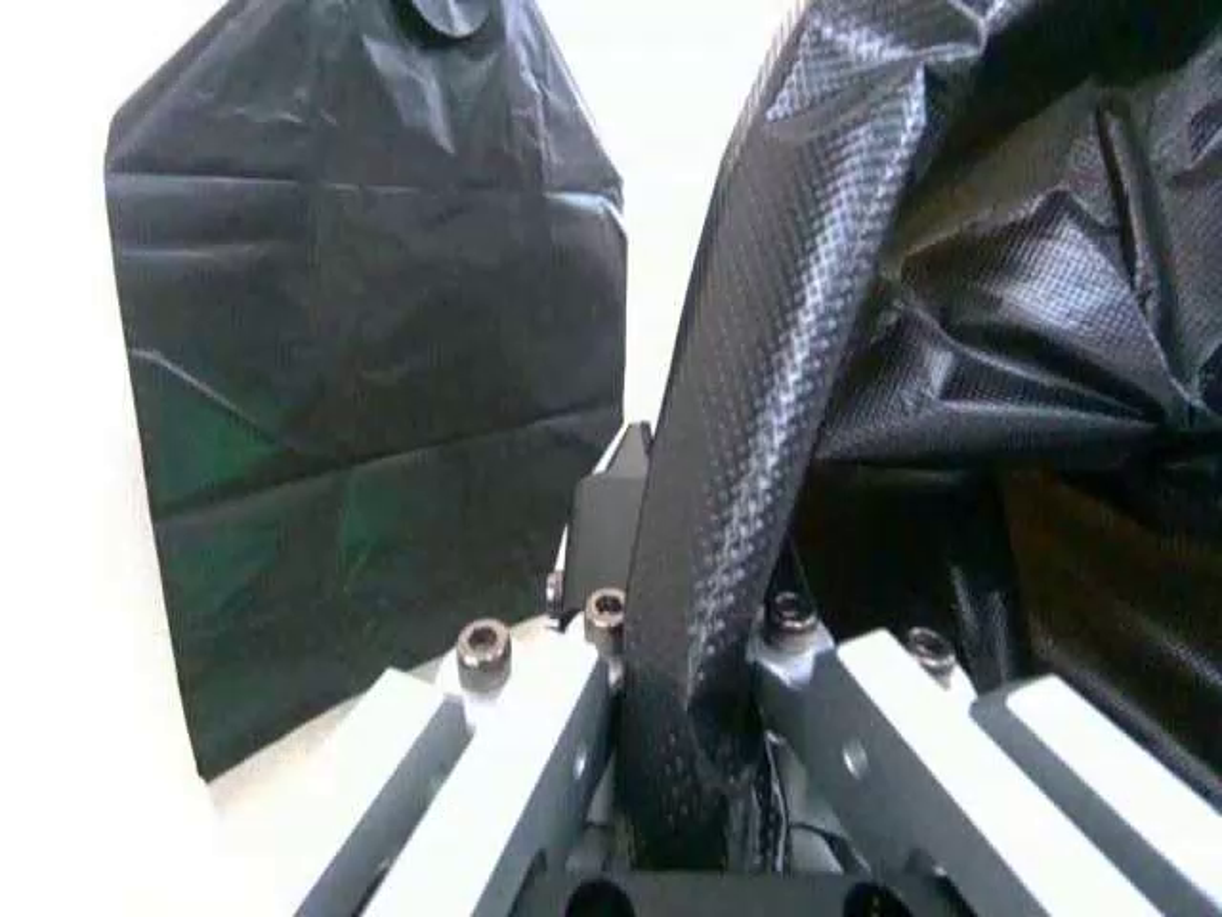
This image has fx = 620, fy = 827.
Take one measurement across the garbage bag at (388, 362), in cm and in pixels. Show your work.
Real size ≈ 29.1 cm
Opposite edges: (137, 400), (622, 327)
Size in the image = √((622 - 137)² + (400 - 327)²) = 490 px
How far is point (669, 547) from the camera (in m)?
0.091
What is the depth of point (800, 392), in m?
0.084
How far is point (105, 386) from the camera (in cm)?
29.2
